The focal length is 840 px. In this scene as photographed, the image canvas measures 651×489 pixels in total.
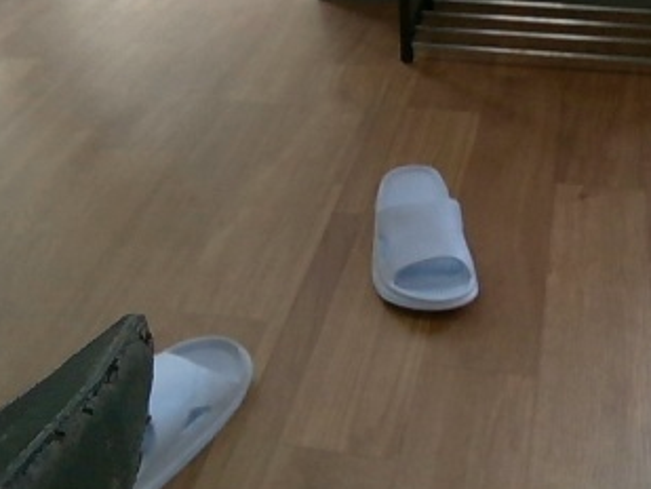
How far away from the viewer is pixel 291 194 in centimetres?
101.5

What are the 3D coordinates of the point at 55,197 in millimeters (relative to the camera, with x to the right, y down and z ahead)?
(-319, -60, 1049)

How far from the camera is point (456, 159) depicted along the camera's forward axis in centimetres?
104.6

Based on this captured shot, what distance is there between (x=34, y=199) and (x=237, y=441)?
0.463m

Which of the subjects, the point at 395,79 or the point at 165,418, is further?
the point at 395,79

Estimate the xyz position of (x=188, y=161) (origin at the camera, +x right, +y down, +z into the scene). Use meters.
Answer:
(-0.171, -0.108, 1.090)

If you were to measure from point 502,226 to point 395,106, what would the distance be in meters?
0.307

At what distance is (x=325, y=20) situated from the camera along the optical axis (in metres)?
1.407

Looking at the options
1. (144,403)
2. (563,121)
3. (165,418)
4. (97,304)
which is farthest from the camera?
(563,121)

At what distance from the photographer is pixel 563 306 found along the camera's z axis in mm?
827

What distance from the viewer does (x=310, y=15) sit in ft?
4.681

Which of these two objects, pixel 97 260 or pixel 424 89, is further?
pixel 424 89

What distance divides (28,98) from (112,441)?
4.098 ft

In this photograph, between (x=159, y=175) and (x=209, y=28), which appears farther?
(x=209, y=28)

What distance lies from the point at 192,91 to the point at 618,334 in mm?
721

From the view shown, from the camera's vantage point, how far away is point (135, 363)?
0.097 m

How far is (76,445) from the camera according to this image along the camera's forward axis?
0.086 m

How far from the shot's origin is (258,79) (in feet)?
4.121

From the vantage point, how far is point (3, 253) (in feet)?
3.201

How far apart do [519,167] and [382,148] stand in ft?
0.585

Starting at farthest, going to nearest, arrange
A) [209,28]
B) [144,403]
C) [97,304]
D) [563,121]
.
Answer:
[209,28] > [563,121] > [97,304] > [144,403]

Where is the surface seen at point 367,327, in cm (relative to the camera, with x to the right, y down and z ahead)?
(4.3, 8.0, 83.5)

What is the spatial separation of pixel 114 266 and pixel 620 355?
0.533 m
